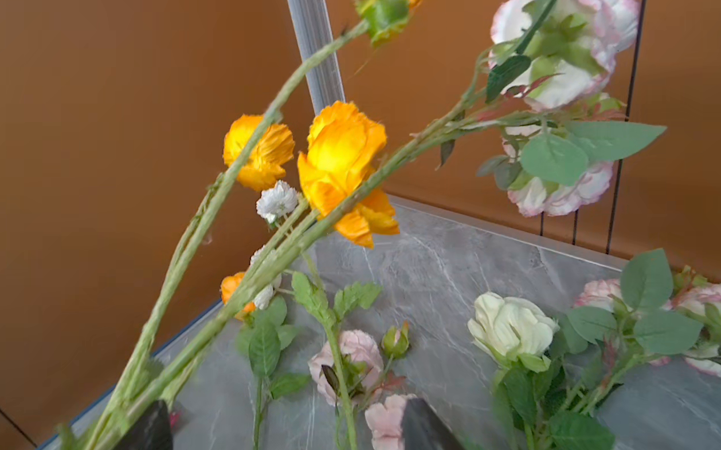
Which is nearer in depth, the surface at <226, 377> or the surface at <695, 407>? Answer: surface at <695, 407>
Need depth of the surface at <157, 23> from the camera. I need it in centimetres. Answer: 44
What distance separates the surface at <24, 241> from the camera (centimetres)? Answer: 39
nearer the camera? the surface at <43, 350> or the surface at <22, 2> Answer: surface at <22, 2>
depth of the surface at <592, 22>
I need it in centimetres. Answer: 20
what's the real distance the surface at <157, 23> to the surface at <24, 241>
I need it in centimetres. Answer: 30
